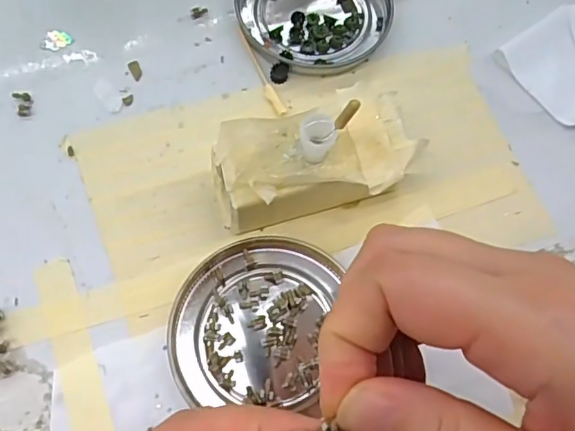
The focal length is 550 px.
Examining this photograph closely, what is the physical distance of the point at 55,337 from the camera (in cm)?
22.5

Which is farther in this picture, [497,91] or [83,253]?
[497,91]

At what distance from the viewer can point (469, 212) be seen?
254 millimetres

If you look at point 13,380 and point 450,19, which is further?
point 450,19

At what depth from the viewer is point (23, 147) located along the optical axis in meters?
0.255

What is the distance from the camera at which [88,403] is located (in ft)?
0.710

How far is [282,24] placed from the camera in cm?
28.2

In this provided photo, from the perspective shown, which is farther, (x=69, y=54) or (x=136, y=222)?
(x=69, y=54)

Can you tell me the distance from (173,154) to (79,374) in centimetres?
10.4

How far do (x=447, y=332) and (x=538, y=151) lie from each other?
0.170 meters

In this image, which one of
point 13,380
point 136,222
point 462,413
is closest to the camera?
point 462,413

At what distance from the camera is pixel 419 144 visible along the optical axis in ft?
0.751

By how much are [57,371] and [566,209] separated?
0.235 m

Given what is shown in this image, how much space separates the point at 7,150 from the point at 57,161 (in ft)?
0.080

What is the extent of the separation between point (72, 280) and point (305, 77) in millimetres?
145

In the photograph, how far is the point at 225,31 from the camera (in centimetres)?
28.2

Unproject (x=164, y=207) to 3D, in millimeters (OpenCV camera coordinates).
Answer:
(-55, -4, 246)

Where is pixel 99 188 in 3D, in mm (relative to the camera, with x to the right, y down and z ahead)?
(-84, -12, 248)

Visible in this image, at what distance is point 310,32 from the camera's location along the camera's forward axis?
28.3 cm

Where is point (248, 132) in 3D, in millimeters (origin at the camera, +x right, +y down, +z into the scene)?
(-16, -33, 221)

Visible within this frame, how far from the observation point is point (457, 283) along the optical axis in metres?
0.132

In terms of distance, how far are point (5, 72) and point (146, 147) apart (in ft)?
0.267

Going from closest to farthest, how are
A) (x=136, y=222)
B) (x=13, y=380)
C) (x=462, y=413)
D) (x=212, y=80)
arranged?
(x=462, y=413) → (x=13, y=380) → (x=136, y=222) → (x=212, y=80)
